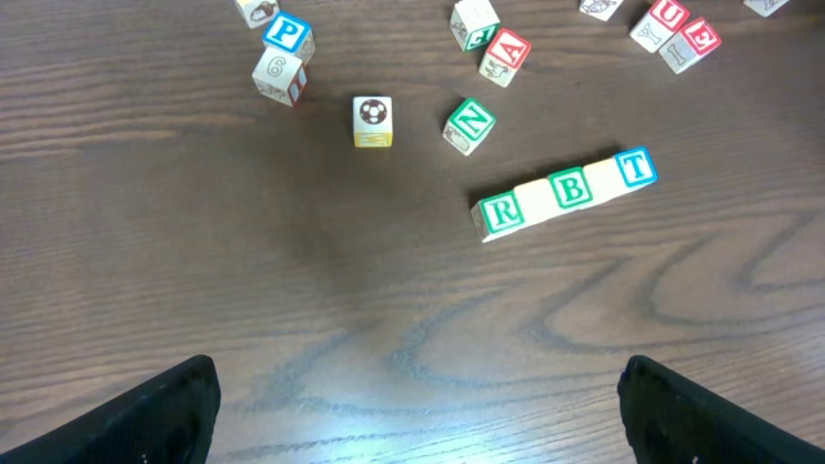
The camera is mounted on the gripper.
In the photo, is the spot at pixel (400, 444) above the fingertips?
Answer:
no
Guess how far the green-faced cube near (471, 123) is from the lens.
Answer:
~33.1 cm
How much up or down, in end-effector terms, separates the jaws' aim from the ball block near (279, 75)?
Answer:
3.9 cm up
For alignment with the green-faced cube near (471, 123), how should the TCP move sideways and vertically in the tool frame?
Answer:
4.3 cm to the right, 0.4 cm up
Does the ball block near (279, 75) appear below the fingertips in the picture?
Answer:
no
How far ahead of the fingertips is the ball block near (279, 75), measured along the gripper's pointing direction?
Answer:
~27.3 cm
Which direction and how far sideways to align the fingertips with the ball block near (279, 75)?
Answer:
10.6 cm to the left
